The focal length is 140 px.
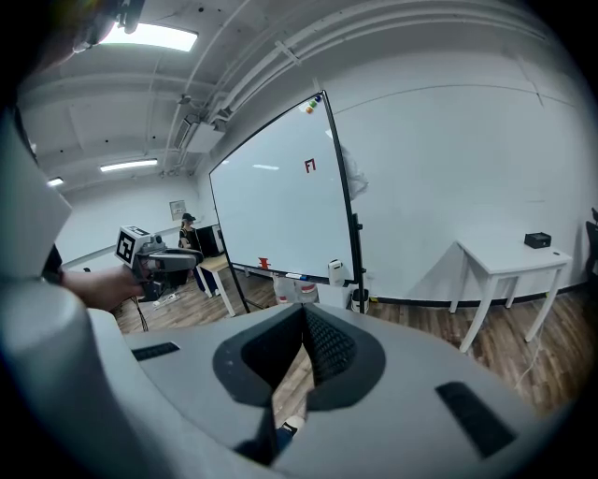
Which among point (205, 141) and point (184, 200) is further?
point (184, 200)

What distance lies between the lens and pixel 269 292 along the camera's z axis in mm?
2183

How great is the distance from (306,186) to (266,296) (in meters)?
1.95

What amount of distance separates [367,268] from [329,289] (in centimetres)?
48.5

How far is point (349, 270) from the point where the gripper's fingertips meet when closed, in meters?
0.59

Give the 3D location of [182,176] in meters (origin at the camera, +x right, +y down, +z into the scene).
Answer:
(-3.768, -1.935, 3.526)

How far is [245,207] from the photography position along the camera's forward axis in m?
0.95

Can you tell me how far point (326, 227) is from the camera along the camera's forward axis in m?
0.65

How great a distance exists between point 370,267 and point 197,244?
247.7 cm

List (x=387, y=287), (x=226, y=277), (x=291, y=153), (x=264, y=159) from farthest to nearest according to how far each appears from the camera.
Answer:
(x=226, y=277) > (x=387, y=287) > (x=264, y=159) > (x=291, y=153)

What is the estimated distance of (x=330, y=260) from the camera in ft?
2.24

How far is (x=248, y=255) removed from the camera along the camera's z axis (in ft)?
3.59

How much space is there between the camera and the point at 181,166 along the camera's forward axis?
316.2 cm

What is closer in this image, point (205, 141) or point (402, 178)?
point (402, 178)

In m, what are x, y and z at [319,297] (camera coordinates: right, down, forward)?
(0.225, 0.743, 1.627)

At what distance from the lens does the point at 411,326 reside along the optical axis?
3.334ft

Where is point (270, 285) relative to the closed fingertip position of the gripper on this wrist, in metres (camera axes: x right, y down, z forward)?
(-0.522, 0.807, 2.268)

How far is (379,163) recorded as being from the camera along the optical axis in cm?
113.8

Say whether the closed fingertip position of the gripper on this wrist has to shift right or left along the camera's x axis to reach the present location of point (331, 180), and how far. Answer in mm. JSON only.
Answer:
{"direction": "right", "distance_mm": 139}

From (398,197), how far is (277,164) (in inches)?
44.04

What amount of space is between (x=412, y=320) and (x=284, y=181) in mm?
1694

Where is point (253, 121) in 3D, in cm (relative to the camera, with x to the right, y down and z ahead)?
(-74.5, -183.8, 180.9)

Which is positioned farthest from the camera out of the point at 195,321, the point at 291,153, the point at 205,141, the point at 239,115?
the point at 205,141

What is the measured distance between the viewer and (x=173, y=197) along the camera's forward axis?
335.3 centimetres

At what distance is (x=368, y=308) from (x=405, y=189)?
1.31m

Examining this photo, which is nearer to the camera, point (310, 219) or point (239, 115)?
point (310, 219)

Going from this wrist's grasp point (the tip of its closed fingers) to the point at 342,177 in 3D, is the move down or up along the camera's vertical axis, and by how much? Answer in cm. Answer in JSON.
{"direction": "up", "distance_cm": 30.0}
